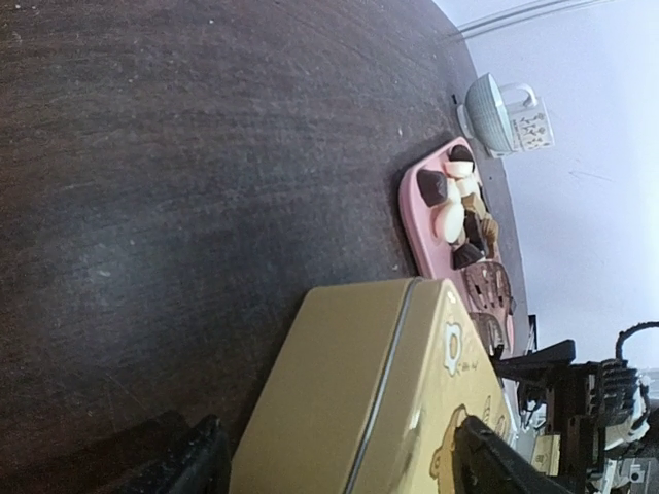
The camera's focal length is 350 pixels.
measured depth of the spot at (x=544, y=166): 0.669 m
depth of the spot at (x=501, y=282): 0.345 m
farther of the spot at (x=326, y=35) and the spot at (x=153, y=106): The spot at (x=326, y=35)
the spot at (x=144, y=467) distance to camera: 0.084 m
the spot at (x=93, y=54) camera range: 0.084 m
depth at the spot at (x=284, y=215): 0.151 m
